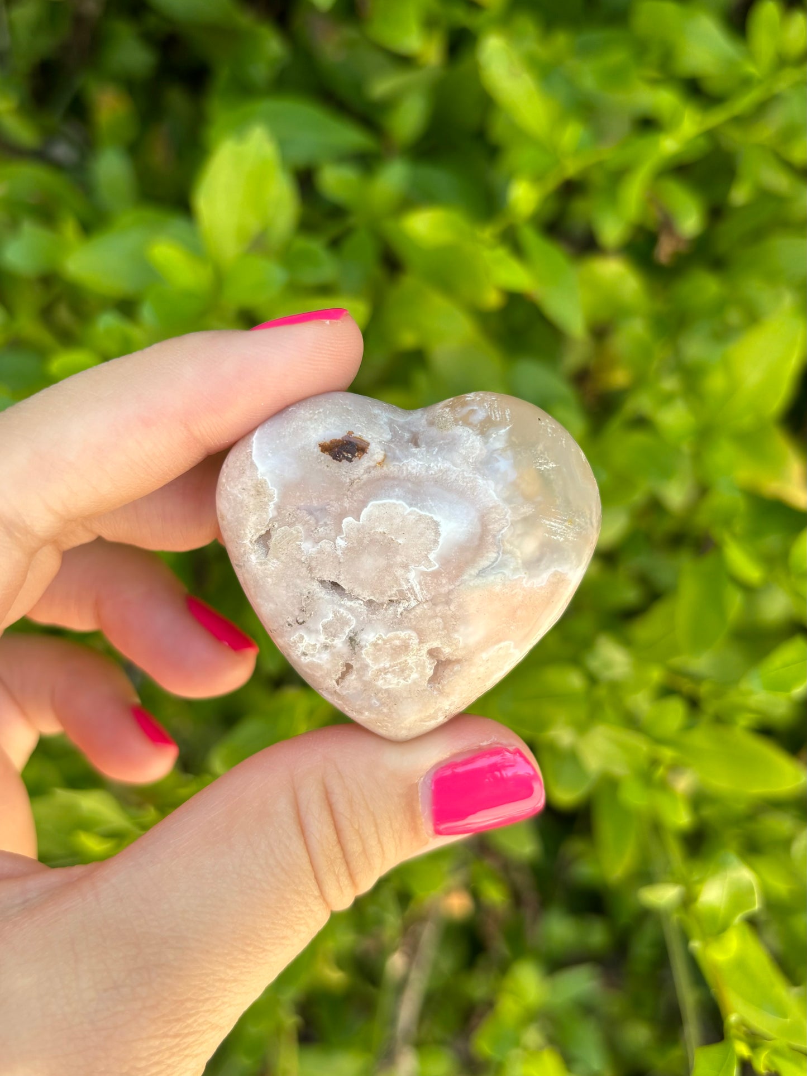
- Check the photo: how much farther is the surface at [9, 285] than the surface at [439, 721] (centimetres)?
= 6.0
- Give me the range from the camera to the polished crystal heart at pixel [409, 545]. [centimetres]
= 17.7
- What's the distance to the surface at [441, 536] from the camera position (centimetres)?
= 17.7
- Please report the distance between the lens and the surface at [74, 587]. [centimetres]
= 23.0
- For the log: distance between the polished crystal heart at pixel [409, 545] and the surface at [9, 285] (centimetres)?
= 11.5
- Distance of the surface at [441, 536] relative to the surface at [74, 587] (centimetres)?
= 8.7
